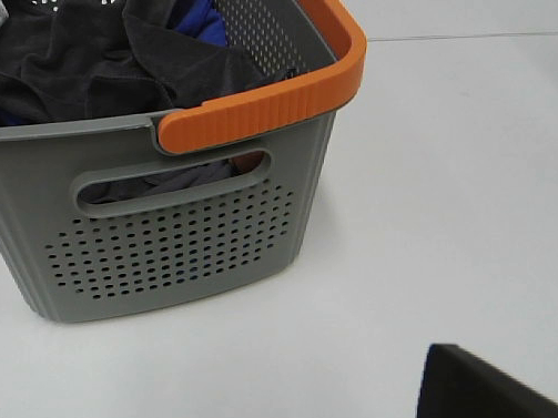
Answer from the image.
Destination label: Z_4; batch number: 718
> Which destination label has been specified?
The specified destination label is Z_4.
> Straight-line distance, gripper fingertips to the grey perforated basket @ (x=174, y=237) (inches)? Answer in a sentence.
I'd put it at 9.7 inches.
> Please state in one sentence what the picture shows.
The picture shows a container of dark fabric items resting on a white surface, with a dark object partly visible at the lower right edge.
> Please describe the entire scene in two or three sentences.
A grey plastic basket with small round holes and an orange handle stands on a plain white surface, holding dark grey and blue fabric. The surface to the right of the basket is largely empty. A dark, blurred shape intrudes at the lower right corner of the view.
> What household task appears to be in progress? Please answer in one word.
Laundry
